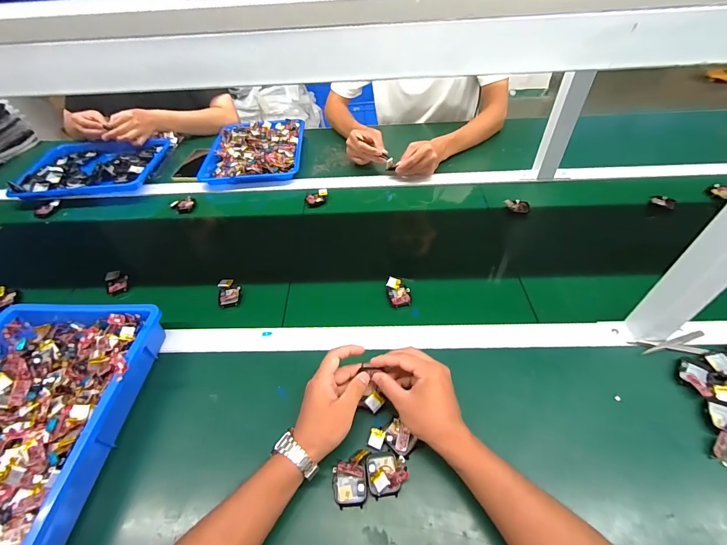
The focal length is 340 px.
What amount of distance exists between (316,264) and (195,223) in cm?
47.7

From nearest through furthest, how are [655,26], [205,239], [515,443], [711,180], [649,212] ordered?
1. [655,26]
2. [515,443]
3. [711,180]
4. [649,212]
5. [205,239]

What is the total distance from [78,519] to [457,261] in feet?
3.523

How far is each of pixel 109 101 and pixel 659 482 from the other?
4.678ft

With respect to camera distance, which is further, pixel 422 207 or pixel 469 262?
pixel 469 262

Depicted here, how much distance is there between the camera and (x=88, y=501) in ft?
1.307

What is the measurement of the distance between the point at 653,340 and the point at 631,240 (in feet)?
1.158

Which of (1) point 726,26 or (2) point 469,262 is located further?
(2) point 469,262

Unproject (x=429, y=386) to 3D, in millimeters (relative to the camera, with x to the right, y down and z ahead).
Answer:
(74, 128, 384)

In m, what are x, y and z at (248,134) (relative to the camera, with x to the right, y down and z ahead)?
(-0.317, -0.384, 0.950)

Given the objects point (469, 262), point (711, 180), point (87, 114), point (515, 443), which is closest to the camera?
point (515, 443)

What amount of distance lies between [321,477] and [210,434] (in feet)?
0.519

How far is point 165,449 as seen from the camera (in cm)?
43.7

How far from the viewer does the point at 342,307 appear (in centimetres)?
64.8

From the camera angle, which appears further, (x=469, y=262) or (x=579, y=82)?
(x=469, y=262)

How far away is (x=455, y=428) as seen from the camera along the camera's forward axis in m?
0.372

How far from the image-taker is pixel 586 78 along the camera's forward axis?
0.619m

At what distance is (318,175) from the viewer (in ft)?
2.757

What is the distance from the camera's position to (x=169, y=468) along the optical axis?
42.1 cm

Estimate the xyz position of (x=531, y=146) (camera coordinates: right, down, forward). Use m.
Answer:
(0.418, -0.315, 0.856)

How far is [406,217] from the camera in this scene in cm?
128.5

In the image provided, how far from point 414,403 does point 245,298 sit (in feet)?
1.154

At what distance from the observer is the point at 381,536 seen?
14.47 inches
